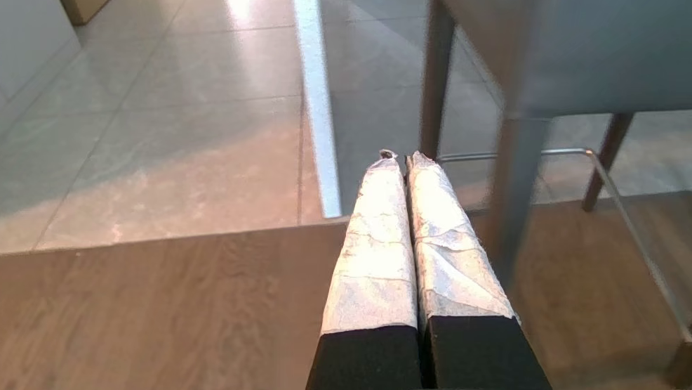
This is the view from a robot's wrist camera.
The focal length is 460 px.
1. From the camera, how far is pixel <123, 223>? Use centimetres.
111.0
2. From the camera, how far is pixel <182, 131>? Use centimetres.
140.1
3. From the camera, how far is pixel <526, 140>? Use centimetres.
41.5
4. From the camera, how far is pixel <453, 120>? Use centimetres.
135.5
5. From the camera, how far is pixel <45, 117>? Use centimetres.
150.6
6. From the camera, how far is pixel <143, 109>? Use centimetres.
150.6
